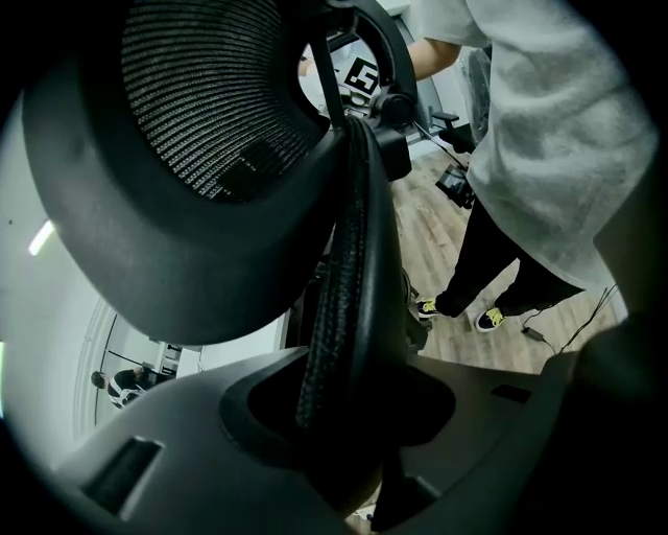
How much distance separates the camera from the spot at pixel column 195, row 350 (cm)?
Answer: 60 centimetres.
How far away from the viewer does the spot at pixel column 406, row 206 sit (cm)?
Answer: 137 centimetres.
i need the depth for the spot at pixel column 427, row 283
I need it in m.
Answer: 0.96 metres.
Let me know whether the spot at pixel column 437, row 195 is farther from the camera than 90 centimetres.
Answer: Yes.
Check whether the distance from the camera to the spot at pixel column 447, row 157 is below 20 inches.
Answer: No.
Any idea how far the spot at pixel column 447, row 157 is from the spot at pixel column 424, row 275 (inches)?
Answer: 62 inches.
